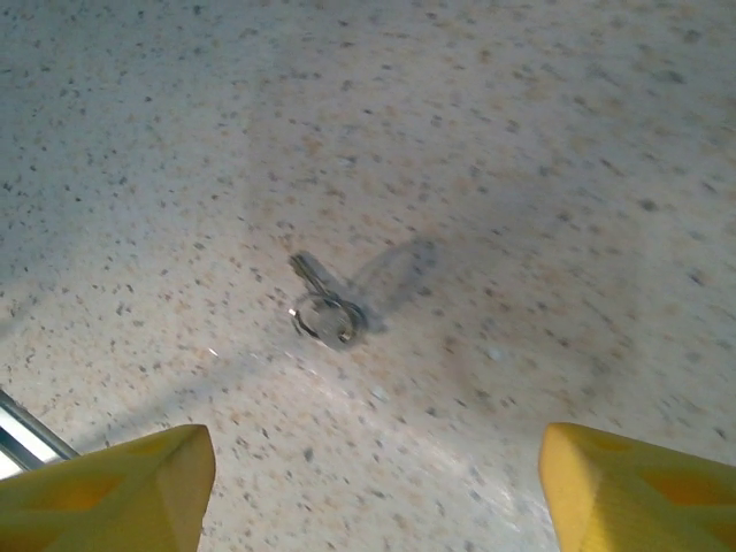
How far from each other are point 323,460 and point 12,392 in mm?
157

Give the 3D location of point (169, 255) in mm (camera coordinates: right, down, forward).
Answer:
(-80, -10, 180)

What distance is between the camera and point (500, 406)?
5.60 inches

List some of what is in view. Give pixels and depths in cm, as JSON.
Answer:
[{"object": "key", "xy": [326, 309], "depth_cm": 16.0}]

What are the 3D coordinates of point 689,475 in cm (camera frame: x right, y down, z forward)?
(5.1, 3.1, 7.0)

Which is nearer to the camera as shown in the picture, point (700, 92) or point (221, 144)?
point (700, 92)

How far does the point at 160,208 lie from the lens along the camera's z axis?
0.181 metres

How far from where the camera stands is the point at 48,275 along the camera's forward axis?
0.200 m

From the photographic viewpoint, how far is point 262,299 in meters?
0.167

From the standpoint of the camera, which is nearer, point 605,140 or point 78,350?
point 605,140

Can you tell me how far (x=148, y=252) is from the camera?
0.183 meters

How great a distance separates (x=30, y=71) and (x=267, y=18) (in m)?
0.121

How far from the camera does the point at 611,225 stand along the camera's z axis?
0.435 feet

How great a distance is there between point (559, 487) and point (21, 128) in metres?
0.255

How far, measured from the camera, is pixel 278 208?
16.5cm

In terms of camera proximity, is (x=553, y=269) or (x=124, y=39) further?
(x=124, y=39)

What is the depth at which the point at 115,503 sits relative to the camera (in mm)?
63

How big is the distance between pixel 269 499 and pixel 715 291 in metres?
0.161
